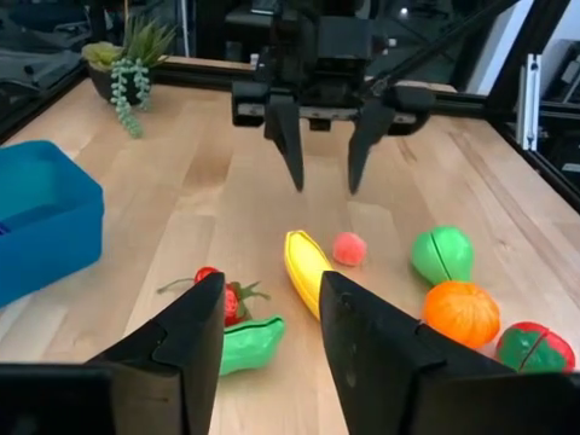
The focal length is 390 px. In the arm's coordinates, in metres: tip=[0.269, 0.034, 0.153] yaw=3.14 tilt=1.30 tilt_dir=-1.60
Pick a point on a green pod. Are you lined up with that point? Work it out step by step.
Green pod: pixel (253, 337)
Spot straight below the gripper: below the image
Error right in the image ≈ 0.010 m
Error up in the image ≈ 0.084 m
Image right, in the arm's axes = (cos(yaw), sin(yaw)) = (cos(3.14), sin(3.14)) = (-1.000, 0.002)
Image up, in the arm's axes = (-sin(yaw), cos(yaw)) = (-0.002, -1.000)
Move = error right × image right + error up × image up = 0.010 × (-1.000, 0.002) + 0.084 × (-0.002, -1.000) = (-0.010, -0.084) m
New position = tip + move = (0.269, 0.034) + (-0.010, -0.084) = (0.259, -0.050) m
Length of the move = √((-0.010)² + (-0.084)²) = 0.085 m
Lined up (within 0.02 m)? 0.085 ≥ 0.02, so no
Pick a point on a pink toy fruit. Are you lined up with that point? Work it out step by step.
Pink toy fruit: pixel (349, 247)
Spot straight below the gripper: below the image
Error right in the image ≈ 0.100 m
Error up in the image ≈ 0.192 m
Image right, in the arm's axes = (cos(yaw), sin(yaw)) = (cos(3.14), sin(3.14)) = (-1.000, 0.002)
Image up, in the arm's axes = (-sin(yaw), cos(yaw)) = (-0.002, -1.000)
Move = error right × image right + error up × image up = 0.100 × (-1.000, 0.002) + 0.192 × (-0.002, -1.000) = (-0.100, -0.192) m
New position = tip + move = (0.269, 0.034) + (-0.100, -0.192) = (0.169, -0.158) m
Length of the move = √((-0.100)² + (-0.192)²) = 0.216 m
Lined up (within 0.02 m)? 0.216 ≥ 0.02, so no
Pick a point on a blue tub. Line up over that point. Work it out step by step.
Blue tub: pixel (17, 185)
Spot straight below the gripper: below the image
Error right in the image ≈ -0.212 m
Error up in the image ≈ 0.245 m
Image right, in the arm's axes = (cos(yaw), sin(yaw)) = (cos(3.14), sin(3.14)) = (-1.000, 0.002)
Image up, in the arm's axes = (-sin(yaw), cos(yaw)) = (-0.002, -1.000)
Move = error right × image right + error up × image up = -0.212 × (-1.000, 0.002) + 0.245 × (-0.002, -1.000) = (0.212, -0.245) m
New position = tip + move = (0.269, 0.034) + (0.212, -0.245) = (0.481, -0.211) m
Length of the move = √(0.212² + (-0.245)²) = 0.324 m
Lined up to begin with (within 0.02 m)? 0.324 ≥ 0.02, so no
